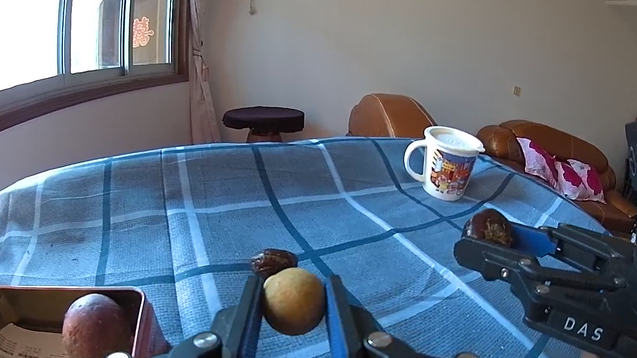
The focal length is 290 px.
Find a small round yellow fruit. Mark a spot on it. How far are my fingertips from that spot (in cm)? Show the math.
Where the fingertips would meet: pixel (292, 286), depth ≈ 13.1 cm
Small round yellow fruit: pixel (294, 294), depth ≈ 10.5 cm
Forward = object depth - fingertip depth = 10.5 - 13.1 = -2.6 cm
Right of the fingertips ≈ 0.1 cm
Down from the fingertips ≈ -0.4 cm
Straight-line distance = √(forward² + right² + down²) = √((-2.6)² + 0.1² + (-0.4)²) = 2.6 cm
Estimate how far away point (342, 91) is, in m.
2.286
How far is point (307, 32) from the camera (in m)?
2.092
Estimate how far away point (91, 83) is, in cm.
113.5
